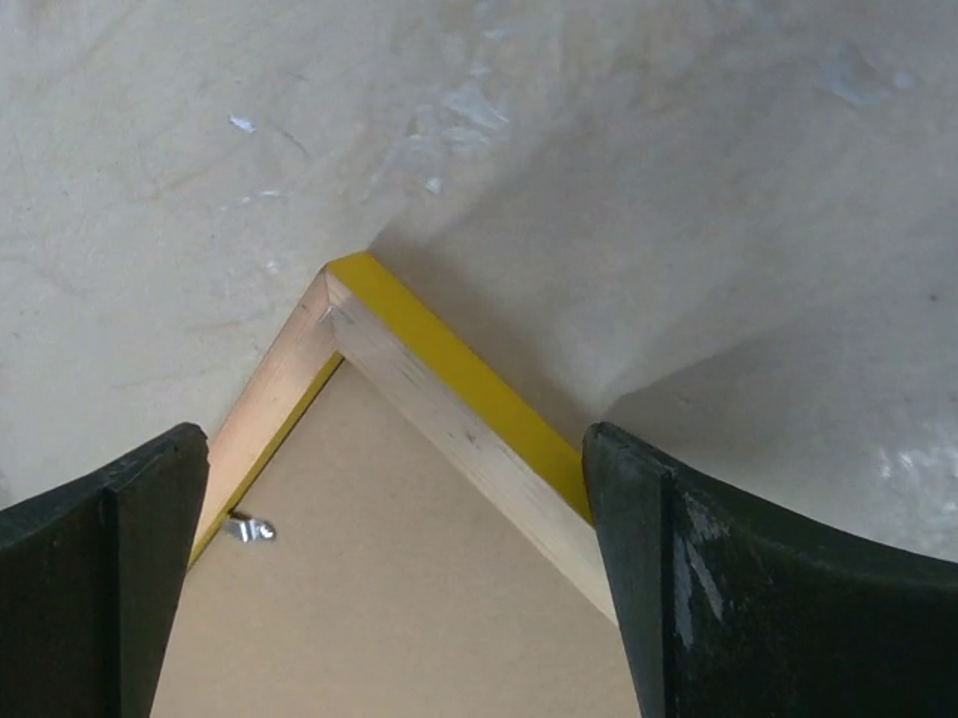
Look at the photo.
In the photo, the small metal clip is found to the left of the gripper.
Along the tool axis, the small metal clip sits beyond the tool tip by 1.5 centimeters.
